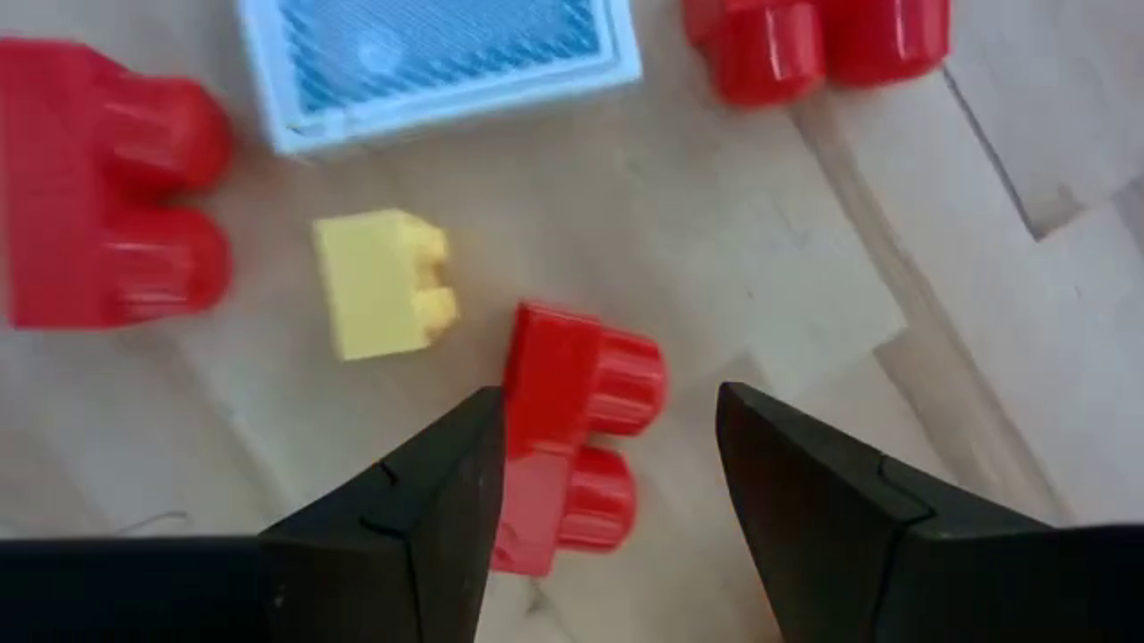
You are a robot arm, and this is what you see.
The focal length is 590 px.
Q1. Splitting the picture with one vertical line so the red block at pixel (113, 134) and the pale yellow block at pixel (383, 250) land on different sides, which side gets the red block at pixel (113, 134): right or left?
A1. Left

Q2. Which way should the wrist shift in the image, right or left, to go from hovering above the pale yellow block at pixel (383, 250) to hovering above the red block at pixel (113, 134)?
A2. Left

